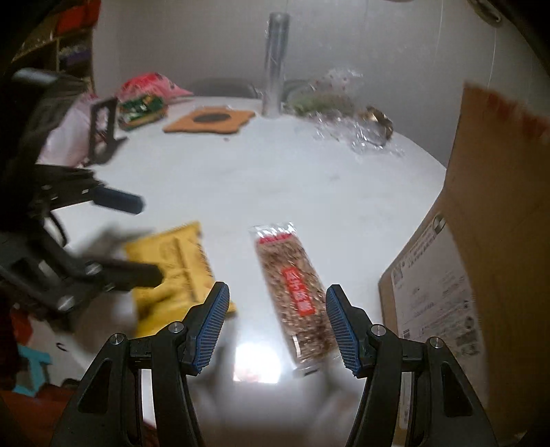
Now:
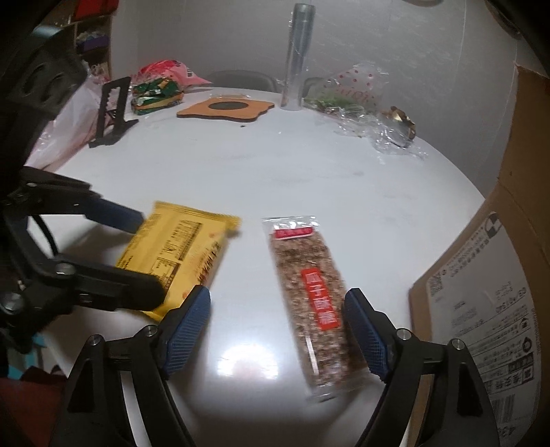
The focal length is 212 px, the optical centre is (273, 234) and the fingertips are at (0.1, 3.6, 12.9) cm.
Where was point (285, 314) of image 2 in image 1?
[271, 305]
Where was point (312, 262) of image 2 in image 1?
[291, 262]
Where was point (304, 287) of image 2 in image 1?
[285, 283]
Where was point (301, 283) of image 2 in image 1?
[282, 280]
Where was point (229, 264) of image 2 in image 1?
[222, 268]
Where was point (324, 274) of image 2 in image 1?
[301, 271]
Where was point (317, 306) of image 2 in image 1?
[296, 297]
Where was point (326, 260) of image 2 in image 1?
[303, 259]
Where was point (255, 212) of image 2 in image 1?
[241, 221]
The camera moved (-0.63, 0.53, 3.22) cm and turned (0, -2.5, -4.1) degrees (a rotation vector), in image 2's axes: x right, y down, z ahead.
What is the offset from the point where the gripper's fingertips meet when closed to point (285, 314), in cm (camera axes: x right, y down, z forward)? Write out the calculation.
In image 1: (271, 305)
Lens distortion: too large to triangulate
Depth by eye ≈ 12.7 cm
Right of the camera ≈ 0.7 cm
Down from the camera ≈ 5.1 cm
Offset = (right, down, depth) - fingertips = (0.7, 5.1, 12.7) - (0.1, 3.6, 12.9) = (0.6, 1.5, -0.2) cm
If I closed now, would that point be between the fingertips? maybe
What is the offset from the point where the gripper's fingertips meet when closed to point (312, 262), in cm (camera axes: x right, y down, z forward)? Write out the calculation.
In image 1: (291, 262)
Lens distortion: small
With the camera's turn undone = (291, 262) rotated by (0, 2.5, 4.1) degrees = (298, 264)
Shift in x = 298 - 312 = -14 px
Pixels from centre = 298 - 273 = 25 px
Depth = (focal length · move right - pixels from centre · move ahead) / shift = (212 · (-0.63) - 25 · 3.22) / (-14) = (-133.56 - 80.5) / (-14) = -214.06 / (-14) = 15.3 cm
Right of the camera = (x - centre x) · depth / focal length = (312 - 273) · 15.3 / 212 = 2.8 cm
Down from the camera = (y - centre y) · depth / focal length = (262 - 234) · 15.3 / 212 = 2.0 cm
Offset = (right, down, depth) - fingertips = (2.8, 2.0, 15.3) - (0.1, 3.6, 12.9) = (2.7, -1.6, 2.4) cm
If I closed now, would that point be between the fingertips? no
